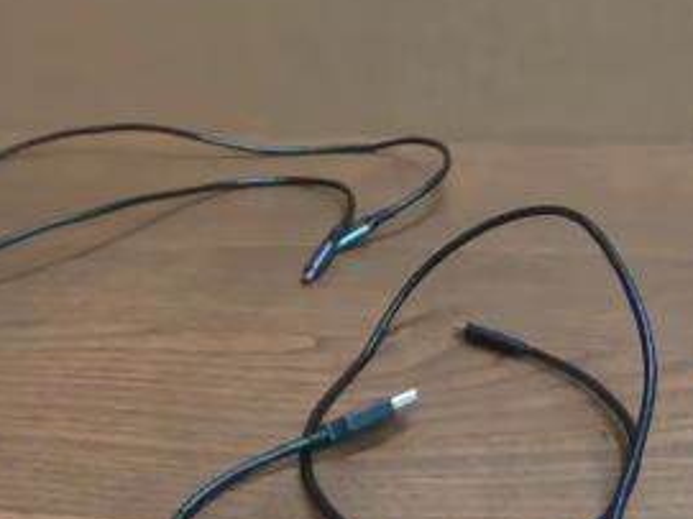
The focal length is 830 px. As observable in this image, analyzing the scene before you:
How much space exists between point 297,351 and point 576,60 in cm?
31.5

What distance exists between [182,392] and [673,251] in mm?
282

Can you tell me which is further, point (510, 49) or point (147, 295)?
point (510, 49)

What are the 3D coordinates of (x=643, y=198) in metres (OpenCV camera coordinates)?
(0.189, -0.039, 0.525)

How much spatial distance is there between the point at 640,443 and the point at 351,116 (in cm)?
36.4

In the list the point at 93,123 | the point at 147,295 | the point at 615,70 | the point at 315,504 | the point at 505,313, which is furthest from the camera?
the point at 93,123

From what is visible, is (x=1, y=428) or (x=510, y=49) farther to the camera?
(x=510, y=49)

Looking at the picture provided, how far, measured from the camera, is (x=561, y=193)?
1.748ft

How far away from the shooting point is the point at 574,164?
570mm

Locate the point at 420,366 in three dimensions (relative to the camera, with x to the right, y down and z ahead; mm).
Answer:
(35, 50, 389)

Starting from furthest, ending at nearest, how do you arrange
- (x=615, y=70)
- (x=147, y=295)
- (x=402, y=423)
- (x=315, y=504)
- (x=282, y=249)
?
(x=615, y=70)
(x=282, y=249)
(x=147, y=295)
(x=402, y=423)
(x=315, y=504)

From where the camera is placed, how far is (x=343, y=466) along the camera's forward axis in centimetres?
33.6

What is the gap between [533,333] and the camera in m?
0.407

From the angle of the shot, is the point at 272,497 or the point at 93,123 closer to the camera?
the point at 272,497

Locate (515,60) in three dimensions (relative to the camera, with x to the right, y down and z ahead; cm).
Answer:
(12.0, -14.2, 58.5)

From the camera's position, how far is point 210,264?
475mm

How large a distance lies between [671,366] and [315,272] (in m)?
0.189

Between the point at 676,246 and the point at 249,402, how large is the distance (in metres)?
0.261

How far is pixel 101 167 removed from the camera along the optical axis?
600mm

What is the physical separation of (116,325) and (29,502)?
0.118 m

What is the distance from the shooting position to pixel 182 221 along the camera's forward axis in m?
0.524

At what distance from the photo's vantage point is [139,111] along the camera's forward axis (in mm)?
651

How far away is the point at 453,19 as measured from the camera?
57.7cm
